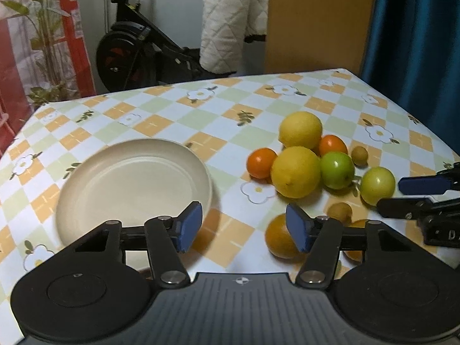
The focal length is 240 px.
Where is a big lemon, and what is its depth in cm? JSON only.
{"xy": [296, 168], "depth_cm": 24.6}
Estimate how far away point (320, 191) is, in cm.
28.4
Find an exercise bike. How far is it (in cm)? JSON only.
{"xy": [136, 55], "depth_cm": 110.1}
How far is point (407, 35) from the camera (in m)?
0.47
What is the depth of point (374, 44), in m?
0.57
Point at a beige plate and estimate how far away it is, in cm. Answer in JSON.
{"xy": [134, 181], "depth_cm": 28.2}
